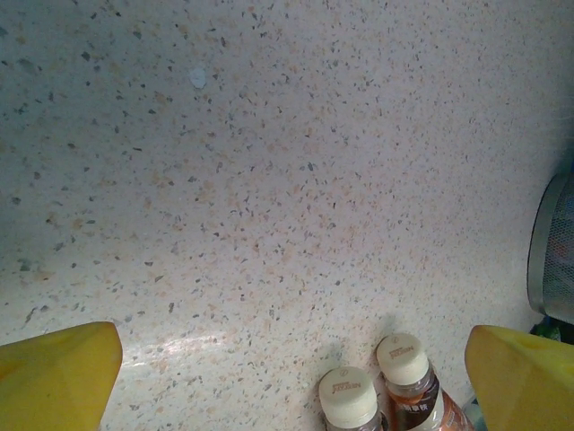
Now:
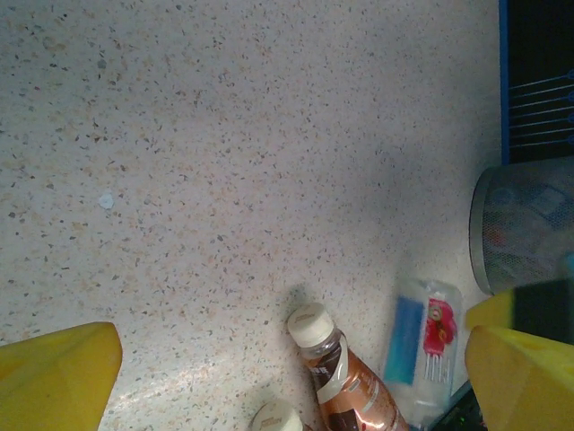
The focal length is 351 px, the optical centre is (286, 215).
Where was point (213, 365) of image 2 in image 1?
[277, 319]
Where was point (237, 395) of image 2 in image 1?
[294, 362]
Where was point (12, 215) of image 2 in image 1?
[86, 56]
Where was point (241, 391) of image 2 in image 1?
[300, 357]
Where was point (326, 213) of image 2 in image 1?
[414, 173]
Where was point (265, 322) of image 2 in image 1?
[337, 283]
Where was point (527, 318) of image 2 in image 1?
out of view
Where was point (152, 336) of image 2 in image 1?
[219, 266]
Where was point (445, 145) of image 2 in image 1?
[528, 136]
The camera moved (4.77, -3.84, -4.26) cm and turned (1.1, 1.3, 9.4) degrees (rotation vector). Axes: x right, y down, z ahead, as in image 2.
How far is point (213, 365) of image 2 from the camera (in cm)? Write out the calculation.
Match in image 1: (277, 319)
Lens distortion: small
With the camera's turn undone = (277, 319) rotated by (-1.1, -1.3, -9.4) degrees = (287, 327)
Parallax in x = 287 - 213 = 74 px
Pixels from centre = 287 - 286 = 1 px
Depth = (focal length * move right - pixels from centre * move ahead) / parallax = (351 * 4.77 - 1 * (-4.26)) / 74 = (1674.27 - (-4.26)) / 74 = 1678.53 / 74 = 22.7 cm
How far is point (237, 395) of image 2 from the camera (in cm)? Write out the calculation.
Match in image 1: (294, 362)
Lens distortion: small
With the camera's turn undone = (294, 362) rotated by (-1.1, -1.3, -9.4) degrees = (311, 367)
Parallax in x = 311 - 237 = 74 px
Pixels from centre = 311 - 286 = 25 px
Depth = (focal length * move right - pixels from centre * move ahead) / parallax = (351 * 4.77 - 25 * (-4.26)) / 74 = (1674.27 - (-106.5)) / 74 = 1780.77 / 74 = 24.1 cm
